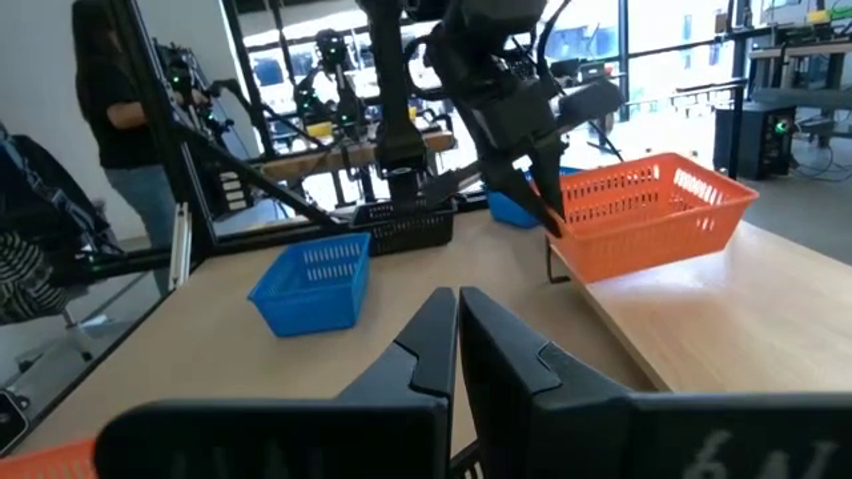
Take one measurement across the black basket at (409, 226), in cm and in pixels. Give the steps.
Physical size ≈ 13.4 cm
Opposite edges: (366, 231), (453, 218)
Size in pixels = √((453 - 366)² + (231 - 218)²) = 88 px
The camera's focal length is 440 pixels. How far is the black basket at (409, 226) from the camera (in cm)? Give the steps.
Depth = focal length × physical size / size in pixels = 440 × 13.4 / 88 = 67.0 cm
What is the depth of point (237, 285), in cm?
63.0
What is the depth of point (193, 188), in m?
0.728
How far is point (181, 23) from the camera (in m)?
3.164
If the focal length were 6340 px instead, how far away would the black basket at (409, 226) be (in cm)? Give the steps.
Depth = focal length × physical size / size in pixels = 6340 × 13.4 / 88 = 965.4 cm
